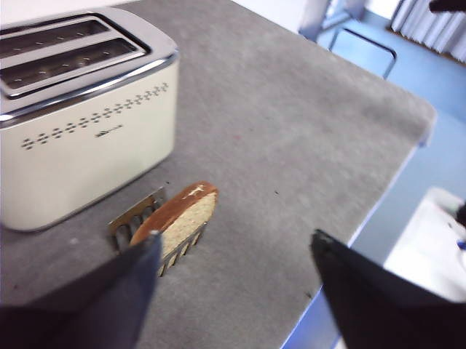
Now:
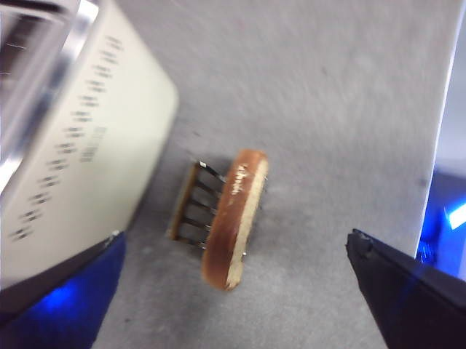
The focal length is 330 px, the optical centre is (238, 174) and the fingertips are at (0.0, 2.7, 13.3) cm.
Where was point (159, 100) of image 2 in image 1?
[160, 142]
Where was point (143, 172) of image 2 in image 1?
[114, 182]
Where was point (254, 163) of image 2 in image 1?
[210, 191]
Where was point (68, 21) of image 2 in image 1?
[146, 58]
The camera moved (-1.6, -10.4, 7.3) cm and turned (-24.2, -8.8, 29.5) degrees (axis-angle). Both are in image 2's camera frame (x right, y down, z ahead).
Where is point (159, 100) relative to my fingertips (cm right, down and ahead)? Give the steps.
Match in image 1: (160, 142)
Lens distortion: small
Corrected for the turn = (160, 142) rotated by (24.2, 8.8, -29.5) degrees = (161, 32)
Shift in y = 32 − 100 = -68 px
Pixels from centre = 32 − 174 = -142 px
Depth = (focal length × move down − pixels from centre × move ahead) / shift = (330 × (-10.4) − (-142) × 7.3) / (-68) = (-3432 − (-1036.6)) / (-68) = -2395.4 / (-68) = 35.2 cm
Right of the camera = (x − centre x) × depth / focal length = (159 − 238) × 35.2 / 330 = -8.4 cm
Down from the camera = (y − centre y) × depth / focal length = (100 − 174) × 35.2 / 330 = -7.9 cm
Offset = (right, down, depth) − fingertips = (-8.4, -7.9, 35.2) − (0.0, 2.7, 13.3) = (-8.4, -10.6, 21.9) cm
Between the fingers? no
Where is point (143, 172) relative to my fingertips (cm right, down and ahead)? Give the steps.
Match in image 1: (114, 182)
Lens distortion: small
Corrected for the turn = (114, 182) rotated by (24.2, 8.8, -29.5) degrees = (148, 94)
Shift in y = 94 − 172 = -78 px
Pixels from centre = 94 − 174 = -80 px
Depth = (focal length × move down − pixels from centre × move ahead) / shift = (330 × (-10.4) − (-80) × 7.3) / (-78) = (-3432 − (-584)) / (-78) = -2848 / (-78) = 36.5 cm
Right of the camera = (x − centre x) × depth / focal length = (143 − 238) × 36.5 / 330 = -10.5 cm
Down from the camera = (y − centre y) × depth / focal length = (172 − 174) × 36.5 / 330 = -0.2 cm
Offset = (right, down, depth) − fingertips = (-10.5, -0.2, 36.5) − (0.0, 2.7, 13.3) = (-10.5, -2.9, 23.2) cm
Between the fingers? no
